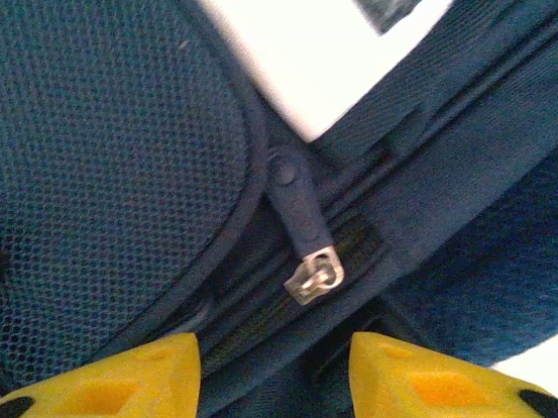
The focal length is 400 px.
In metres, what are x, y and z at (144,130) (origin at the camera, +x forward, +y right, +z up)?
(0.090, -0.031, 0.018)

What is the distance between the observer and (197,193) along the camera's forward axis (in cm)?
9.4

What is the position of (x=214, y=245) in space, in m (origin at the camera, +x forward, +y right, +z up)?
(0.096, -0.016, -0.009)

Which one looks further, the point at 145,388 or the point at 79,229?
the point at 79,229

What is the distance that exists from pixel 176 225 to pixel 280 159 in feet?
0.103

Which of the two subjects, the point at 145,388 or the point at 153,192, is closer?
the point at 145,388

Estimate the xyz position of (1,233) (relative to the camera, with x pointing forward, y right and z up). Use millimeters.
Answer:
(90, -64, -6)

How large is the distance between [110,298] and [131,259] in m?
0.011

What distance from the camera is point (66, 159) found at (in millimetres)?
89

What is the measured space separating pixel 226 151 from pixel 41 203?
0.045 meters

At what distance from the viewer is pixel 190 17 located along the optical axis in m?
0.087

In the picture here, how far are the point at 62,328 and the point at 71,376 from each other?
0.098ft

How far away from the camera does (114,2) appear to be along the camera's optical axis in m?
0.084

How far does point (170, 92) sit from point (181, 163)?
16 millimetres

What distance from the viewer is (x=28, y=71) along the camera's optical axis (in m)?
0.085

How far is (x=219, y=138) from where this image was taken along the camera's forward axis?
0.301 feet

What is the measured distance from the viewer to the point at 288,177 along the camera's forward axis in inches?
4.09

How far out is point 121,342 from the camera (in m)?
0.097

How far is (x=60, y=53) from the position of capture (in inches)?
3.35

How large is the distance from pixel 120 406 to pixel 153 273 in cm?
3.2

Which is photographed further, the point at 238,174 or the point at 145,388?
the point at 238,174
